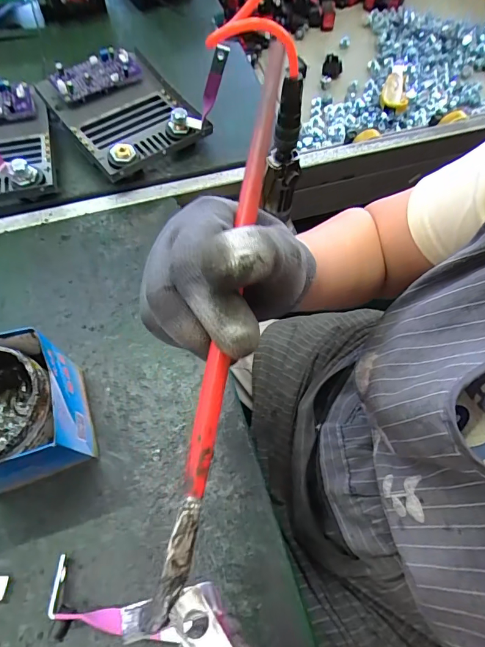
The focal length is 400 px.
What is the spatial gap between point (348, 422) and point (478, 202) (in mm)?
235

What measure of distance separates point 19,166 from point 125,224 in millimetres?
132

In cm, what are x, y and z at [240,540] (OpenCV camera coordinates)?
(-0.2, 18.0, 32.9)

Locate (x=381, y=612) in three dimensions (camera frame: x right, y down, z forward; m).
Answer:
(0.140, 0.290, 0.398)

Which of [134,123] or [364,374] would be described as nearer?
[364,374]

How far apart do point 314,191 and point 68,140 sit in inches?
13.09

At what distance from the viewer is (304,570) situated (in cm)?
44.1

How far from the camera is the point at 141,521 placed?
0.33 metres

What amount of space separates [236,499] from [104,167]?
15.28 inches

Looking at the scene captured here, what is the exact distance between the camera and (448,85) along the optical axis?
0.71 metres

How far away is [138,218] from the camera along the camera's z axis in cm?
47.0

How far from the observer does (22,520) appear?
0.33 m

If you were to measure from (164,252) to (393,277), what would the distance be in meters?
0.25

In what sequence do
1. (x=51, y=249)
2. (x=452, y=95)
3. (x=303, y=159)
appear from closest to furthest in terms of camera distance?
(x=51, y=249) < (x=303, y=159) < (x=452, y=95)

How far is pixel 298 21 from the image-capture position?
0.84m

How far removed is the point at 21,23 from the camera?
59.7cm

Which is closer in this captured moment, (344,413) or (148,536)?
(148,536)

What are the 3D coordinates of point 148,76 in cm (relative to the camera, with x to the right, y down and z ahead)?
(-12.8, -33.5, 53.8)

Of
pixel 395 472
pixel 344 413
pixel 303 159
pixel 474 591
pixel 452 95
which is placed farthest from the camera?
pixel 452 95

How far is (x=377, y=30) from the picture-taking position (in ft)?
2.63

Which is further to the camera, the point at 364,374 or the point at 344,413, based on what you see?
the point at 344,413

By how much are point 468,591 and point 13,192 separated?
0.54 metres

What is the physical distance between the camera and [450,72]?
2.413ft
